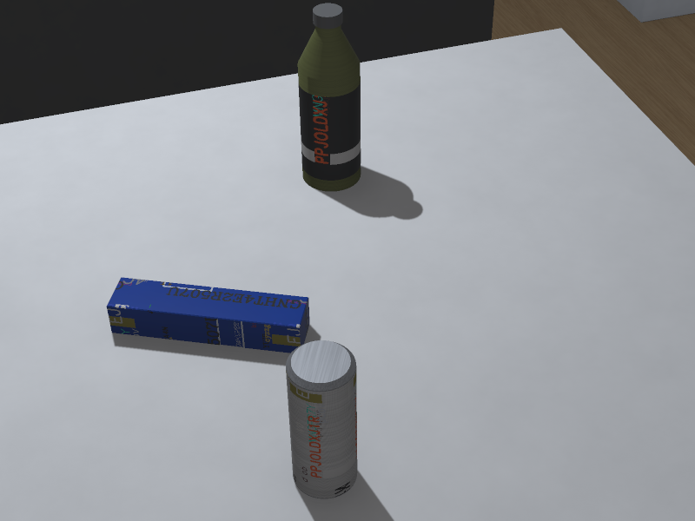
Q1. What's the z-distance of the can @ (322, 418) from the camera?
A) 237 centimeters
B) 141 centimeters
C) 84 centimeters
D) 50 centimeters
A1. C

Q2. Along the viewing direction, how far away is the bottle @ (329, 104)?
A) 226 centimeters
B) 115 centimeters
A2. B

Q3. Camera-to-box @ (208, 314) range?
A) 292 centimeters
B) 145 centimeters
C) 206 centimeters
D) 102 centimeters
A3. D

Q4. Assess if the spot at pixel (319, 130) is at a larger distance from the camera than the spot at pixel (367, 379).
A) No
B) Yes
A4. B

